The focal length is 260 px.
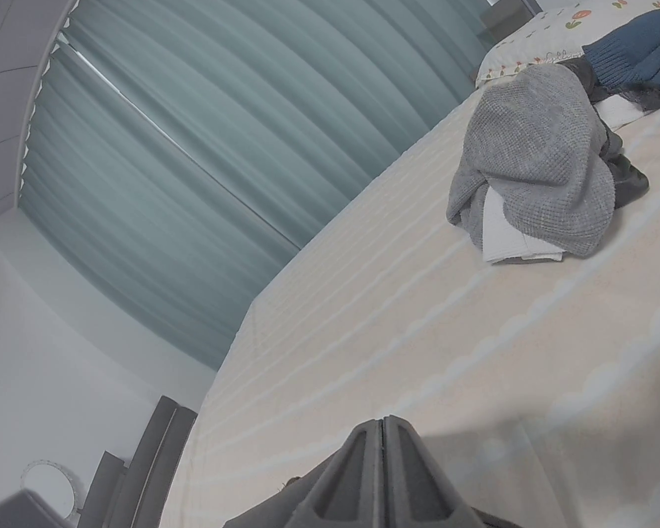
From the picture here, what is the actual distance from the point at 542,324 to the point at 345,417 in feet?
0.723

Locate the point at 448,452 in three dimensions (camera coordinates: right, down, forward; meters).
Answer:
(0.081, 0.135, 0.142)

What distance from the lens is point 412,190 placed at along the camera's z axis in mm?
592

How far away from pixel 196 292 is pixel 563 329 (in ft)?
7.152

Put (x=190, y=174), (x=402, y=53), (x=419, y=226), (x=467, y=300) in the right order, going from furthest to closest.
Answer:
(x=190, y=174), (x=402, y=53), (x=419, y=226), (x=467, y=300)

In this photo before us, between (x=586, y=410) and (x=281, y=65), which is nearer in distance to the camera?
(x=586, y=410)

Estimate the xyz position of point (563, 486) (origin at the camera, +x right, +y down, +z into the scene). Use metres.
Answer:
(0.121, 0.119, 0.071)

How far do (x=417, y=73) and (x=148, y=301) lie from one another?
2.494 metres

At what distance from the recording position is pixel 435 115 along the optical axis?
3.798 ft

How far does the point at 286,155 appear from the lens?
4.461 feet

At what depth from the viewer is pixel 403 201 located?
0.586 metres

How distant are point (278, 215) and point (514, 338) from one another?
1475 mm

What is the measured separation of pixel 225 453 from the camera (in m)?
0.457

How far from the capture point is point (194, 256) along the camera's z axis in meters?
1.766

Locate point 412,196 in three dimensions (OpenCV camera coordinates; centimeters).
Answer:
(18.2, -15.5, 55.7)

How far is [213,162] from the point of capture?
1426 millimetres

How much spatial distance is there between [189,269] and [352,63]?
5.510 ft

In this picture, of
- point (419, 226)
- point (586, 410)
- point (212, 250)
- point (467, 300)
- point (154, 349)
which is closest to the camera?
point (586, 410)

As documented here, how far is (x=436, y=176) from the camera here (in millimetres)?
526

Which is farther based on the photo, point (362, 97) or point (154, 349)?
point (154, 349)

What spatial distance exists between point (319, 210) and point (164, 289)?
4.798ft

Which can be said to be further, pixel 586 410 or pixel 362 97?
pixel 362 97

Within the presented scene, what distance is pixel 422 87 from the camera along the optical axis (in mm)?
1108
